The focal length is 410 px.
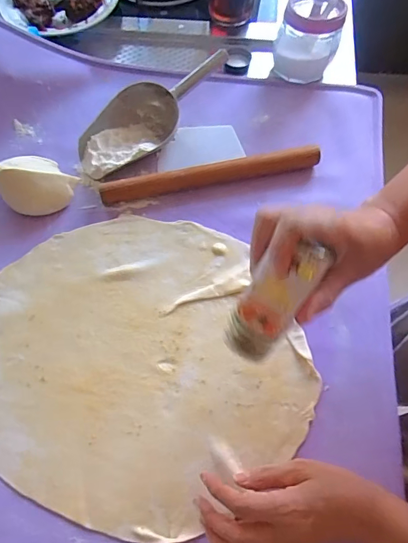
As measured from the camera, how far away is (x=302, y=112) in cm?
59.2

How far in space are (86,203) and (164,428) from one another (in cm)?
28.9

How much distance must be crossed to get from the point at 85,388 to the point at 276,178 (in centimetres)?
34.9

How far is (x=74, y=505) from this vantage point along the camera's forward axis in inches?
14.81

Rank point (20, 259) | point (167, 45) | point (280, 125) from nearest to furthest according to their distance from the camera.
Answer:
point (20, 259) → point (280, 125) → point (167, 45)

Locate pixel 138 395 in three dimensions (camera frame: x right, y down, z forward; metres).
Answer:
(-0.069, 0.129, 0.422)

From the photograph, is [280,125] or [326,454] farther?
[280,125]

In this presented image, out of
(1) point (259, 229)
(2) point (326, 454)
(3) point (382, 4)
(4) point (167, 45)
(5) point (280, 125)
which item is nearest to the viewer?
(1) point (259, 229)

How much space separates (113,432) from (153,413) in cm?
4.3

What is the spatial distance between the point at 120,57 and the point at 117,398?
0.518 metres

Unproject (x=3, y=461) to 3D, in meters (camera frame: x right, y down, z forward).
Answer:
(-0.198, 0.187, 0.383)

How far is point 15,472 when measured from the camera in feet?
1.252

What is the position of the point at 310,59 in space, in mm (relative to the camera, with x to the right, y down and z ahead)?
(142, -291, 583)

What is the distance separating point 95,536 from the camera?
1.208 ft

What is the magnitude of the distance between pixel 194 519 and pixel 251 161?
40.4 centimetres

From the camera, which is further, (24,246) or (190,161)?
(190,161)

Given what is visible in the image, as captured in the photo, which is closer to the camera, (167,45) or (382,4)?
(167,45)

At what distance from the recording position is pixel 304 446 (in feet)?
1.346

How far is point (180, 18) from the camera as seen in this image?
2.165ft

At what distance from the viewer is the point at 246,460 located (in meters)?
0.401

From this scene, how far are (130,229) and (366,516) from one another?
0.366m

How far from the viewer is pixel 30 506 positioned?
0.375m

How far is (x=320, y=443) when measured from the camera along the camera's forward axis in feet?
1.357
